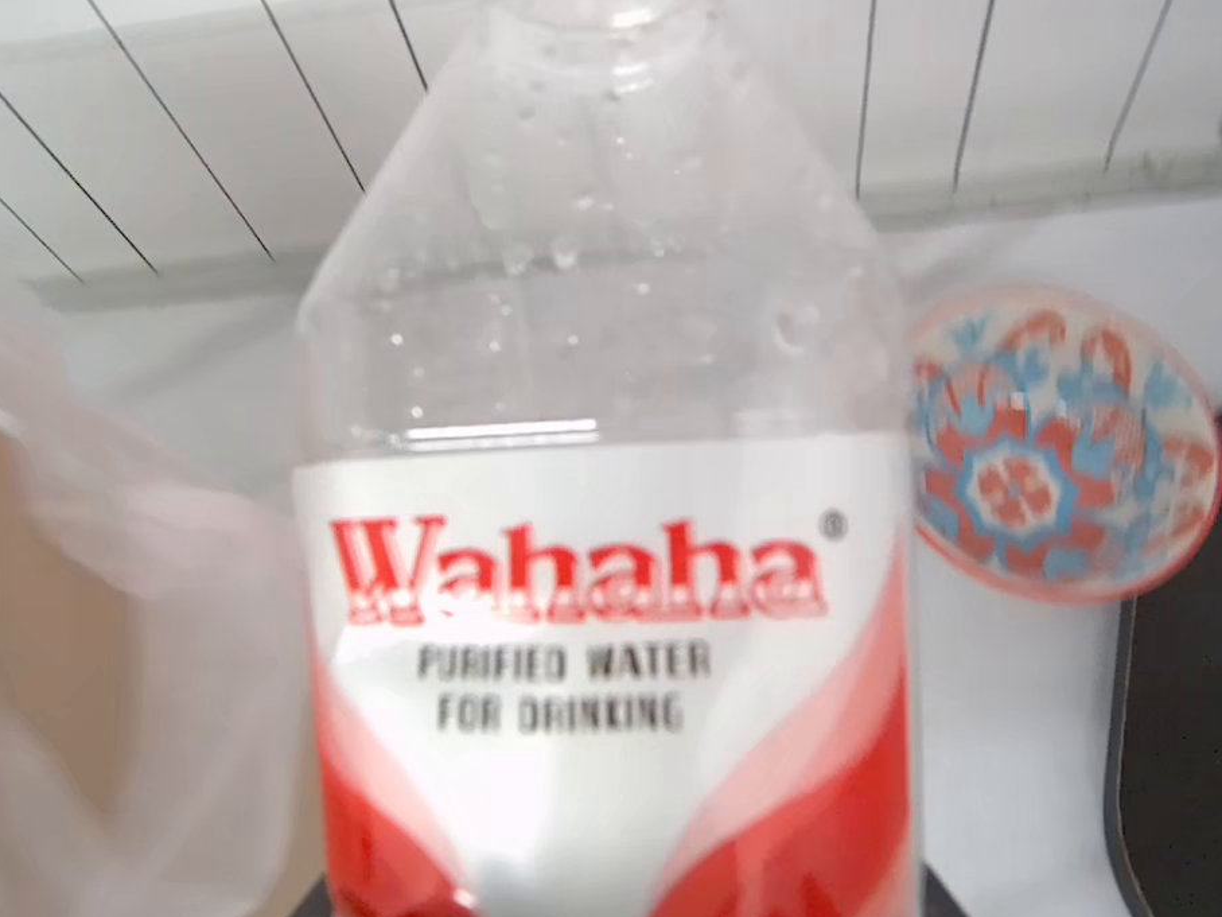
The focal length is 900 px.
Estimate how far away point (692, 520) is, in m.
0.07
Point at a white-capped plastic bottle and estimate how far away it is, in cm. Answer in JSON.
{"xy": [615, 568], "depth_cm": 6.4}
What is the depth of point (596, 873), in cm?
6.3
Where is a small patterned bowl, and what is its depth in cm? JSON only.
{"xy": [1054, 440], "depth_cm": 39.3}
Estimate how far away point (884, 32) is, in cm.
41.6
